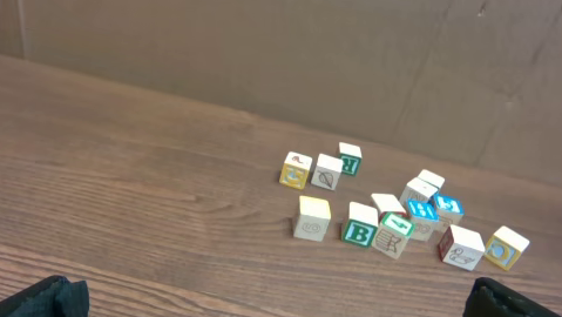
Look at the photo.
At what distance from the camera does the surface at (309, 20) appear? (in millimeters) That's 571 mm.
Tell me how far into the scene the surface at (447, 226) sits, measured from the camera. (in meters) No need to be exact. About 0.44 m from the camera.
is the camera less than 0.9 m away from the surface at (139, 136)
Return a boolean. True
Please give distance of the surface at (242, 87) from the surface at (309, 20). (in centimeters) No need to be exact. My estimate is 15 cm.
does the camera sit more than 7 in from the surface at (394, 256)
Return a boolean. True
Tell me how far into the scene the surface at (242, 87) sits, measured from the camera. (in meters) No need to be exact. The depth is 0.63 m.
